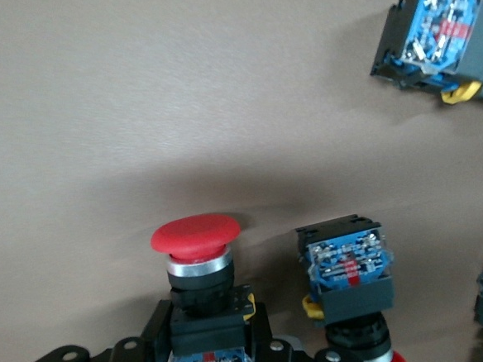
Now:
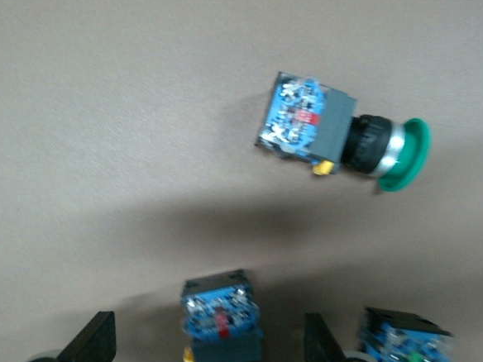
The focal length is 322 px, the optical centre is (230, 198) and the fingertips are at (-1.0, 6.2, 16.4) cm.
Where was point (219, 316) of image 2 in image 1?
[349, 261]
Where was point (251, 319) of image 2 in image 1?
[384, 263]
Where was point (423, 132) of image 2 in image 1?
out of view
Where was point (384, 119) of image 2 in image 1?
out of view
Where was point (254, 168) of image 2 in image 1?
[369, 101]
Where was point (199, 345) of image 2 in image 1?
[327, 292]
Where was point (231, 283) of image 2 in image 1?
[359, 226]
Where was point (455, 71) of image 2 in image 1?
out of view
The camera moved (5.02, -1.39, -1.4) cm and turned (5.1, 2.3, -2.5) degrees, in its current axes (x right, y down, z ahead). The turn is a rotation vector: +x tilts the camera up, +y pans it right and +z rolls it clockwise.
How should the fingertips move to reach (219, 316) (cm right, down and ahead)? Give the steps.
Same point in image 1: (349, 261)
Lens distortion: small
Without the rotation = (349, 261) rotated by (-5.1, -2.3, 2.5) degrees = (333, 295)
Parallax in x = 333 − 219 = 114 px
Pixels from centre = 333 − 230 = 103 px
Depth = (focal length × move right − pixels from centre × move ahead) / parallax = (322 × 5.02 − 103 × (-1.4)) / 114 = (1616.44 − (-144.2)) / 114 = 1760.64 / 114 = 15.4 cm
Right of the camera = (x − centre x) × depth / focal length = (219 − 230) × 15.4 / 322 = -0.5 cm
Down from the camera = (y − centre y) × depth / focal length = (316 − 198) × 15.4 / 322 = 5.6 cm
From the fingertips = (right, down, depth) − fingertips = (-0.5, 5.6, 15.4) − (-1.0, 6.2, 16.4) = (0.5, -0.6, -1.0) cm
Would the fingertips close on that exact spot? yes
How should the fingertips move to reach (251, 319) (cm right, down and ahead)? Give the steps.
Same point in image 1: (384, 263)
Lens distortion: small
Without the rotation = (384, 263) rotated by (-5.1, -2.3, 2.5) degrees = (368, 298)
Parallax in x = 368 − 251 = 117 px
Pixels from centre = 368 − 230 = 138 px
Depth = (focal length × move right − pixels from centre × move ahead) / parallax = (322 × 5.02 − 138 × (-1.4)) / 117 = (1616.44 − (-193.2)) / 117 = 1809.64 / 117 = 15.5 cm
Right of the camera = (x − centre x) × depth / focal length = (251 − 230) × 15.5 / 322 = 1.0 cm
Down from the camera = (y − centre y) × depth / focal length = (319 − 198) × 15.5 / 322 = 5.8 cm
From the fingertips = (right, down, depth) − fingertips = (1.0, 5.8, 15.5) − (-1.0, 6.2, 16.4) = (2.0, -0.4, -0.9) cm
Would the fingertips close on that exact spot? maybe
